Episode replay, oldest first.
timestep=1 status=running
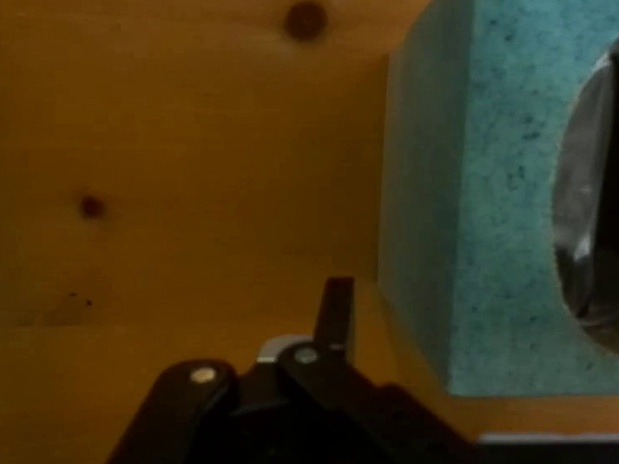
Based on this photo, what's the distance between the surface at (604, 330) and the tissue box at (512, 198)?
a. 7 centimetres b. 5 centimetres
b

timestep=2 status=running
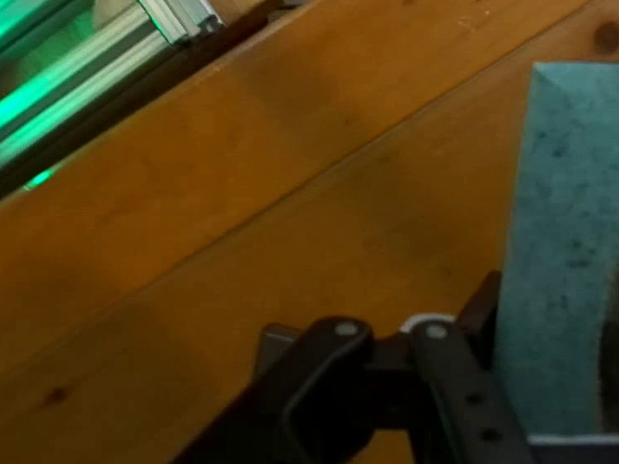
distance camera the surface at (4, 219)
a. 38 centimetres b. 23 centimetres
a

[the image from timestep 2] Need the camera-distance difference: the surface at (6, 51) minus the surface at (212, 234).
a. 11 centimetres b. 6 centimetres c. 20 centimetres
a

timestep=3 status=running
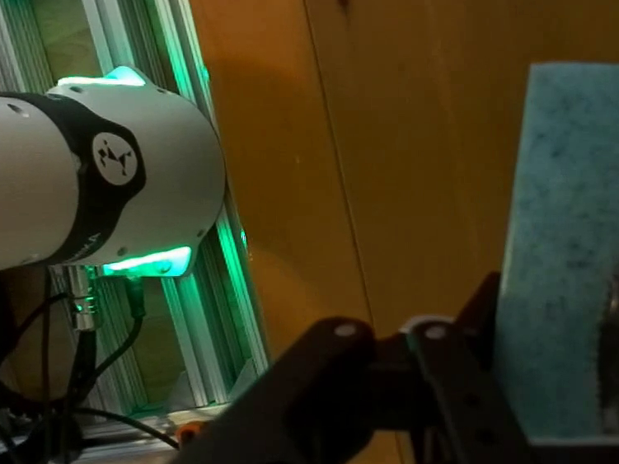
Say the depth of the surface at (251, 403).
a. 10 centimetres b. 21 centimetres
a

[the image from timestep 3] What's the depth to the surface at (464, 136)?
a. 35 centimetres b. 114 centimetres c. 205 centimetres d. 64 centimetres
a

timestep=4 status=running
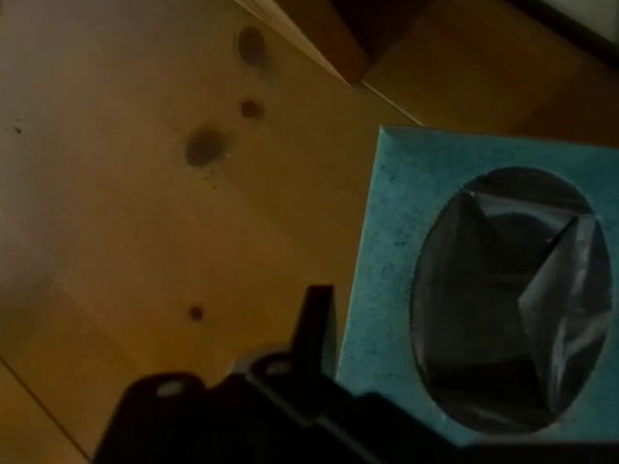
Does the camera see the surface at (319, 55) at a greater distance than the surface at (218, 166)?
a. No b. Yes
a

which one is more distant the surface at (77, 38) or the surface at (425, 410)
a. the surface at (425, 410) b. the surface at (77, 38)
b

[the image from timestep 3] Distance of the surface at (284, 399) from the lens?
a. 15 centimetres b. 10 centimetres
b

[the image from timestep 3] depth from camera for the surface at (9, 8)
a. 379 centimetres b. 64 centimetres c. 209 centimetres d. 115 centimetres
b

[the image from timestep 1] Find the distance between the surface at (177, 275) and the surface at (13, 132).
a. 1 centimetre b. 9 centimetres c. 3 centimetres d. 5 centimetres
b

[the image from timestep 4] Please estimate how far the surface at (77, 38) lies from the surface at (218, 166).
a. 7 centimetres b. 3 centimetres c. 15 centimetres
c

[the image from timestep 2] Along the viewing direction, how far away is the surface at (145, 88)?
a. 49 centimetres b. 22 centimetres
a

